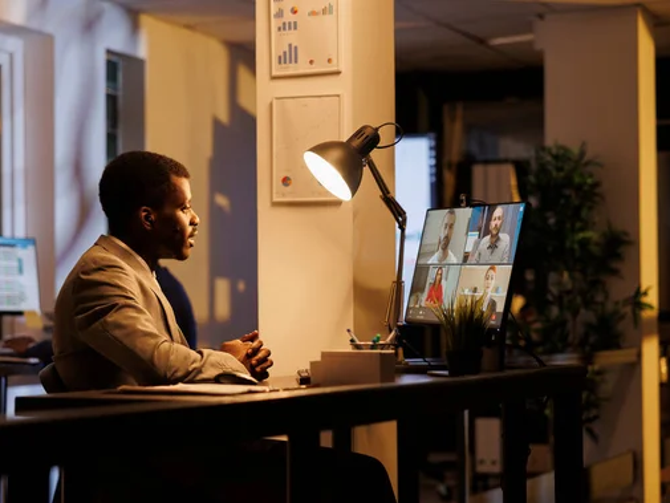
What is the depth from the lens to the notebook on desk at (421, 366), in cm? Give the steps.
Opposite edges: (395, 365), (446, 365)
Real span parallel to the image plane: about 13.6 cm
Span in pixels = 446 - 395 = 51 px
Focal length: about 1290 px
Distance = focal length * real span / span in pixels = 1290 * 13.6 / 51 = 344.0 cm
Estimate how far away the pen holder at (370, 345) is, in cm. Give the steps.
Opposite edges: (350, 345), (396, 345)
Real span parallel to the image plane: about 11.2 cm
Span in pixels = 396 - 350 = 46 px
Distance = focal length * real span / span in pixels = 1290 * 11.2 / 46 = 314.1 cm
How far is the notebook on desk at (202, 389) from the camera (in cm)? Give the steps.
Opposite edges: (117, 388), (270, 388)
Real span parallel to the image plane: about 28.8 cm
Span in pixels = 270 - 117 = 153 px
Distance = focal length * real span / span in pixels = 1290 * 28.8 / 153 = 242.8 cm
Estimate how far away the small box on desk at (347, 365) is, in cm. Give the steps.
Opposite edges: (309, 369), (395, 365)
Real span parallel to the image plane: about 18.4 cm
Span in pixels = sqrt((395 - 309)^2 + (369 - 365)^2) = 86 px
Distance = focal length * real span / span in pixels = 1290 * 18.4 / 86 = 276.0 cm
